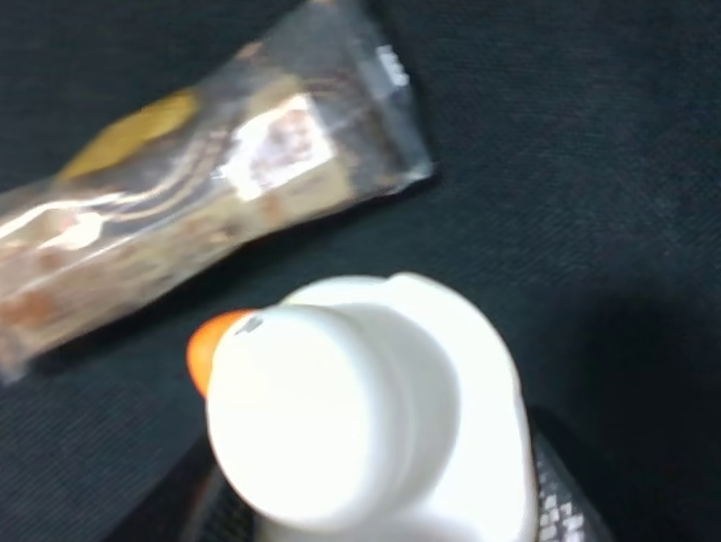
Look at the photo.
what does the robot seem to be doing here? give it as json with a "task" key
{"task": "holding a white toy with an orange beak"}
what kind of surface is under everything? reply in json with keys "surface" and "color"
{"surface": "fabric-like, woven texture", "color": "black"}
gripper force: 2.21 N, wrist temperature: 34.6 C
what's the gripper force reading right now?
2.21 N
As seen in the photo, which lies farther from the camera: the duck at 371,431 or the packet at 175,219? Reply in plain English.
The packet, I'd say.
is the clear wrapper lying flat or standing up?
it's lying flat on its side.
